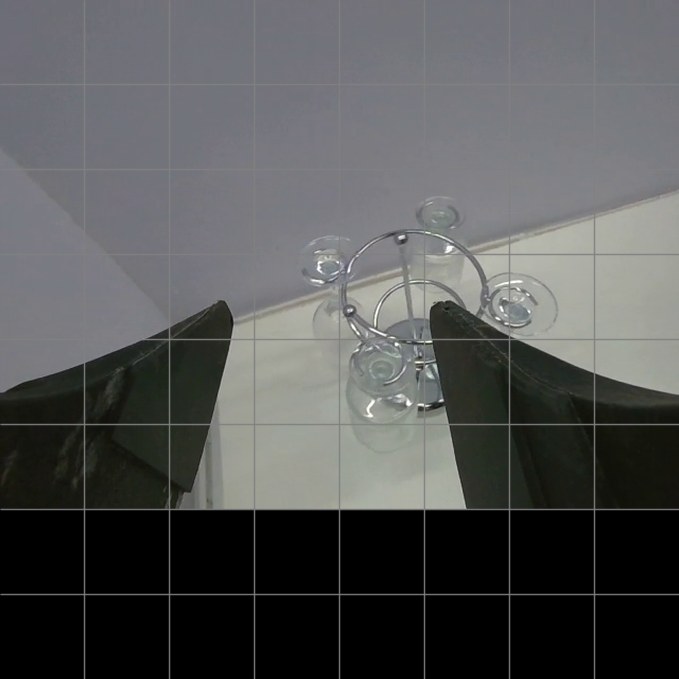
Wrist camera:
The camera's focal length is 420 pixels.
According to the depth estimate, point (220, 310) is 0.143 m from the camera.
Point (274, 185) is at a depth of 0.534 m.
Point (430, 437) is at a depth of 0.552 m.
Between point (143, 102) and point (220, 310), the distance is 0.358 m.
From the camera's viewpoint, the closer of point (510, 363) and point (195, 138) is point (510, 363).
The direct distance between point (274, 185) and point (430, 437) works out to 0.392 m.
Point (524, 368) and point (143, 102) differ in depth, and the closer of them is point (524, 368).
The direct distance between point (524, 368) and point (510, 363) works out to 0.003 m.
